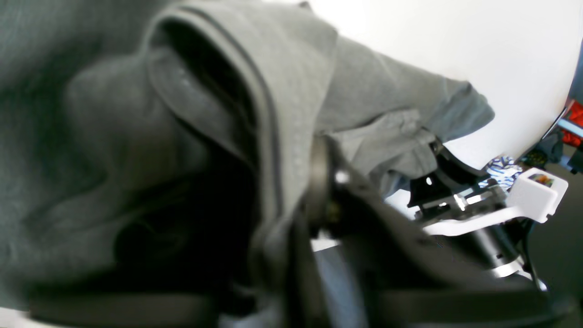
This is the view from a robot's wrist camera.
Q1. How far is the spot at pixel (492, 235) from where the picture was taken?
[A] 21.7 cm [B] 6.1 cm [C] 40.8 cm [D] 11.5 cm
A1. A

